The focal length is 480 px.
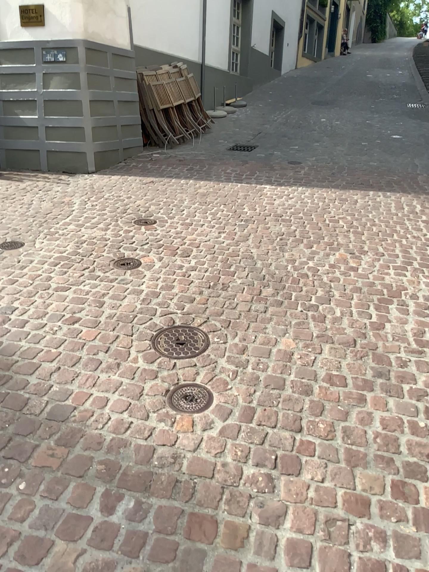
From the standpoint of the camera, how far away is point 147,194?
475 centimetres

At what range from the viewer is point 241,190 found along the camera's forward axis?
495cm

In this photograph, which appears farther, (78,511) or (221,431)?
(221,431)

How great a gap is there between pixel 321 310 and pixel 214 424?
111 cm

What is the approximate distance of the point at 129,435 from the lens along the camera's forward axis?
6.15 feet

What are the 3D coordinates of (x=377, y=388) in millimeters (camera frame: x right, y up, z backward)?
(747, -497, -2164)

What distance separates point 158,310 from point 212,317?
1.02ft

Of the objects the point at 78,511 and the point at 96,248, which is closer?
the point at 78,511

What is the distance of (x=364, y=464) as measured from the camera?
178 centimetres

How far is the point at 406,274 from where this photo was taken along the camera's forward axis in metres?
3.19

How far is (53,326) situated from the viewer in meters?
2.51

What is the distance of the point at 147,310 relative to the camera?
2.70 metres

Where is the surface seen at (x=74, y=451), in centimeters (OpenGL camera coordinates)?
(-53, -65, -179)

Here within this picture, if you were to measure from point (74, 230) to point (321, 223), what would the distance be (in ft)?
6.69

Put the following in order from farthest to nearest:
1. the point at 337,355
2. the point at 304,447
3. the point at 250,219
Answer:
the point at 250,219
the point at 337,355
the point at 304,447

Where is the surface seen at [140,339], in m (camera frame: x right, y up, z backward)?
(-0.38, -0.31, -2.45)

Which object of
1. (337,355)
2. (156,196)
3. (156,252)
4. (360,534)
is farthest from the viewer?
(156,196)

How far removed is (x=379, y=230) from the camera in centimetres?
392

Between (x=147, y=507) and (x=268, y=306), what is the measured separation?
56.7 inches

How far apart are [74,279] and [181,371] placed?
1.12 meters

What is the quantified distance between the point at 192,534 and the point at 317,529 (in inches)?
16.0

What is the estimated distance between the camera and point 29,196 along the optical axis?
4621 millimetres
